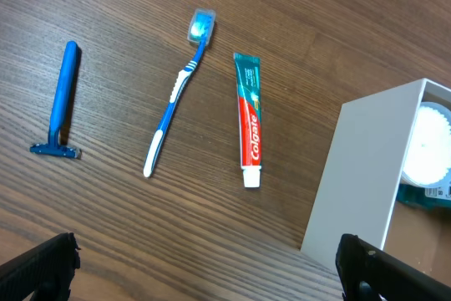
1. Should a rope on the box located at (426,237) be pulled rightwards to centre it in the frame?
no
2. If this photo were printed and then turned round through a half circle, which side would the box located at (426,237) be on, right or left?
left
